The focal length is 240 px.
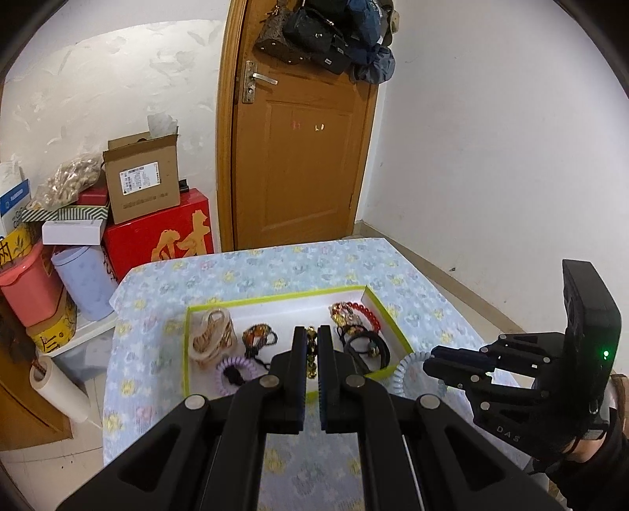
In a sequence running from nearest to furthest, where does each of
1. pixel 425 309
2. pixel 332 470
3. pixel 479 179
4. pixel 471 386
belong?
pixel 471 386, pixel 332 470, pixel 425 309, pixel 479 179

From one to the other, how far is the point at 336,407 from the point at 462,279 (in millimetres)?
1432

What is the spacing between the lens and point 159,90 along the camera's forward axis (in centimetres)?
53.3

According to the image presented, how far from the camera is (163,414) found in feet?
0.662

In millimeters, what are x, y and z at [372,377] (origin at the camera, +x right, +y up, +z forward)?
(71, -125, 255)

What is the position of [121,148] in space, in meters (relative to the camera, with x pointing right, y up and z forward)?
(-0.530, 0.339, 0.456)

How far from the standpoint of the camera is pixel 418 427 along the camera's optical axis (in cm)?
5.9

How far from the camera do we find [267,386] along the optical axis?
0.074 meters

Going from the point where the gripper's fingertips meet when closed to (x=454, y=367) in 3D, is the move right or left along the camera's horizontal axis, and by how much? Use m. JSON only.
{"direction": "right", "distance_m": 0.111}

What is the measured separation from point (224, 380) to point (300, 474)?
139 millimetres

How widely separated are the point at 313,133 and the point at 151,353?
43.55 inches

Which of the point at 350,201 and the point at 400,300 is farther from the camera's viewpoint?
the point at 350,201

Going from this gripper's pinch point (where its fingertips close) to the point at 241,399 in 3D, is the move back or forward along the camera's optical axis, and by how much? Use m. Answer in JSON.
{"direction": "back", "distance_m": 0.063}

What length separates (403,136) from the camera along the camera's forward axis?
1.191 m

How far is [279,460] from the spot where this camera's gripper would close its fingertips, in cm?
17.2

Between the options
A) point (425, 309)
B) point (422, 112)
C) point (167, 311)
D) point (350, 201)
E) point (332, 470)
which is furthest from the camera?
point (350, 201)

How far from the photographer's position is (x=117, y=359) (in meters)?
0.239

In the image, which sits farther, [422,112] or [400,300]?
[422,112]

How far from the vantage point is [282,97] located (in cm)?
81.2

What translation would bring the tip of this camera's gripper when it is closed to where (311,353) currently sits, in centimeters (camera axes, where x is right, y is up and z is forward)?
(0.1, -0.7, -1.4)

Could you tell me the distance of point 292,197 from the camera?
1.171 meters

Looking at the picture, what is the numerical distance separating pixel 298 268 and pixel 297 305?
11.2 centimetres

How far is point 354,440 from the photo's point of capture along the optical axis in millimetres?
213

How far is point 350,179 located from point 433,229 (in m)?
0.578

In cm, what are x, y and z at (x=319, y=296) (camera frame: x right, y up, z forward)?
(1.3, -4.1, 36.7)

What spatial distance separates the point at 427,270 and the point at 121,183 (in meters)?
1.570

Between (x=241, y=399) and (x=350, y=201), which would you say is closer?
(x=241, y=399)
